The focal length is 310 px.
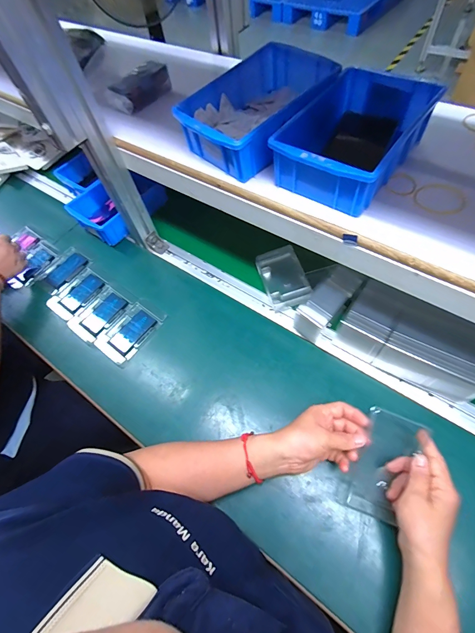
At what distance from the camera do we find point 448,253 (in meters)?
0.347

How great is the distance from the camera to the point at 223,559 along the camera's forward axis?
273mm

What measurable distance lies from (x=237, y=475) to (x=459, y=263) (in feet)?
1.195

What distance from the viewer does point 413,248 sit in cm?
35.1

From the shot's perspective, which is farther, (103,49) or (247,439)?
(103,49)

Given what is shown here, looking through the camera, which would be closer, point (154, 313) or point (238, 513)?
point (238, 513)

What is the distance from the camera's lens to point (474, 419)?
46.9 centimetres

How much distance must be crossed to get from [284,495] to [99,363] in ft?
1.257

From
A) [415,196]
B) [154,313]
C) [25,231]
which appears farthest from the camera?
[25,231]

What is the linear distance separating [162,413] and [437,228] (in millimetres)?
470

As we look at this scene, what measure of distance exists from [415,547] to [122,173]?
682 millimetres

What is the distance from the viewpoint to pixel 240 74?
0.453m

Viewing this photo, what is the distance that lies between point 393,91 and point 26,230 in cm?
79.9

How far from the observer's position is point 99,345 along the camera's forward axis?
58.3 cm

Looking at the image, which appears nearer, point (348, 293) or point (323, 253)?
point (323, 253)

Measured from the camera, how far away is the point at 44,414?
0.716m

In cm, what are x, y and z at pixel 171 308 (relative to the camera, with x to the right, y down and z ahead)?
(-12.8, -1.5, 61.0)

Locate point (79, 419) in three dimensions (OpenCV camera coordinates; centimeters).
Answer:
(-39.0, 25.4, 77.4)

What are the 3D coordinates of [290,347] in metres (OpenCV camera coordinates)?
(0.093, 0.056, 0.554)

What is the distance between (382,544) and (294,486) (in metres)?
0.124

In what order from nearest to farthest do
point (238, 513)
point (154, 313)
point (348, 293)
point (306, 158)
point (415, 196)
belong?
point (306, 158) → point (415, 196) → point (238, 513) → point (348, 293) → point (154, 313)

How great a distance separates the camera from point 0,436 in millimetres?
654

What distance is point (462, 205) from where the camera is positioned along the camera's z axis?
1.213 ft
